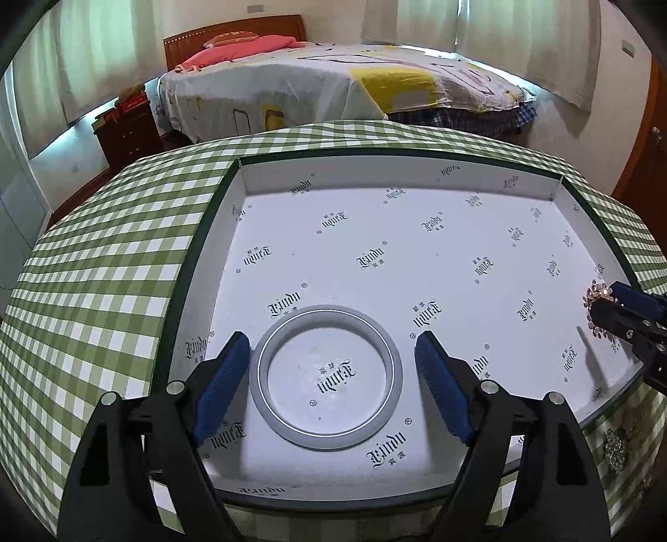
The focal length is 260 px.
- How far off is the shallow white printed box at <417, 234> from the bed at <334, 88>? Tell me briefly.
- About 312mm apart.
- Figure out whether the shallow white printed box at <417, 234> or point <177, 294> is nearer the camera. Answer in a sentence.
- The closer one is point <177, 294>.
- how far away is the bed at <334, 88> from the camera in this shot
Answer in a sentence.
- The camera is 333mm from the bed at <334, 88>.
